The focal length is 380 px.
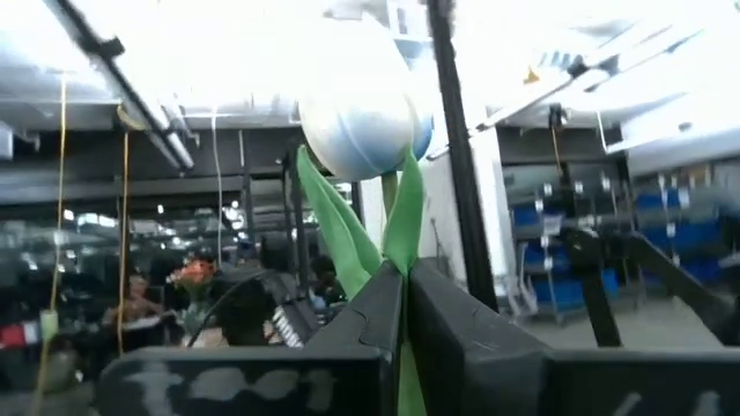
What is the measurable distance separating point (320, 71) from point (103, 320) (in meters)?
4.517

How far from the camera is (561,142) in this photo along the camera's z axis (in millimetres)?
5441

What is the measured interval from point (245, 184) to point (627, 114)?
5238mm

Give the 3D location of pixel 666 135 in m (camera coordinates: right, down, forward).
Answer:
(3.967, -1.022, 4.989)

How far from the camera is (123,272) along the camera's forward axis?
3.975m

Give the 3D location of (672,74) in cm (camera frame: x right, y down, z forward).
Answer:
(333.8, -152.5, 411.5)

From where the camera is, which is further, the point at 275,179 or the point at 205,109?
the point at 275,179

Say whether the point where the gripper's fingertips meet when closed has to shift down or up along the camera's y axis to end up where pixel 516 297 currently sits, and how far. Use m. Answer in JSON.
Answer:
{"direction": "down", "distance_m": 0.904}

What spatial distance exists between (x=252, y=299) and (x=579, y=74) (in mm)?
3343

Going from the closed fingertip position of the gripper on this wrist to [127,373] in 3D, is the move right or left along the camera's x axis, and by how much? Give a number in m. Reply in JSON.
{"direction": "left", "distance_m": 0.033}

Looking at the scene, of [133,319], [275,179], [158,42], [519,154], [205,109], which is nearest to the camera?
[158,42]

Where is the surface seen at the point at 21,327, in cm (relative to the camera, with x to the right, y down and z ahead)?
(-311.2, 103.0, 328.7)

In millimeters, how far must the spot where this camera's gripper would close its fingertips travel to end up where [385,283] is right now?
24

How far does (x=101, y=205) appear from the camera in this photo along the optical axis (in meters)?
4.040

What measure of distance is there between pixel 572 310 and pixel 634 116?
9.601ft

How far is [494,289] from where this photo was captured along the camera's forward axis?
61.4cm

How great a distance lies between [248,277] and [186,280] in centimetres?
187.5

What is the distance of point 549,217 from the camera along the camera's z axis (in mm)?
4893

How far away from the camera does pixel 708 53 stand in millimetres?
3762

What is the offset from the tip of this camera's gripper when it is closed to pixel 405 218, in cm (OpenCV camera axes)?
(-0.1, -1.7, -0.5)

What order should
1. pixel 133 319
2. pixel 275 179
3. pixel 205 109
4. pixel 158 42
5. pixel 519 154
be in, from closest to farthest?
pixel 158 42
pixel 133 319
pixel 205 109
pixel 275 179
pixel 519 154

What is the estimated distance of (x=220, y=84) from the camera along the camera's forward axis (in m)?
3.590

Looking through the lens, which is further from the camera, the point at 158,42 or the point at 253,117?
the point at 253,117

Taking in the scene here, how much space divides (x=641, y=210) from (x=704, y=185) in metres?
0.757

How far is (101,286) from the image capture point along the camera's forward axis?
387.2 cm

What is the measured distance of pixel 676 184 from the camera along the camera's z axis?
199.27 inches

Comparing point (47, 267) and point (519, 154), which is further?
point (519, 154)
